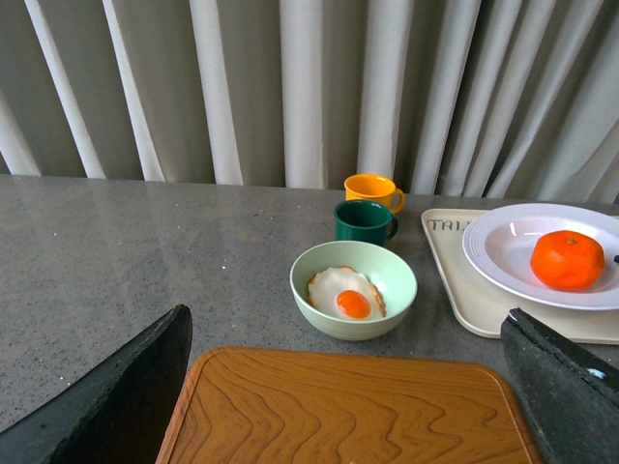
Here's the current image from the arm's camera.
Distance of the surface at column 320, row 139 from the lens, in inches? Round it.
25 inches
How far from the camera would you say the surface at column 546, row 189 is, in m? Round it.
0.68 metres
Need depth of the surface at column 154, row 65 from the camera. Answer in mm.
599 millimetres
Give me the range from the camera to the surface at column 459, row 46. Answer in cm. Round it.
54 centimetres
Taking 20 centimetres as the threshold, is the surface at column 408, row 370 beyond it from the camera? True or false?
true
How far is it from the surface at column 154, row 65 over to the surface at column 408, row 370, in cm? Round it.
57 centimetres
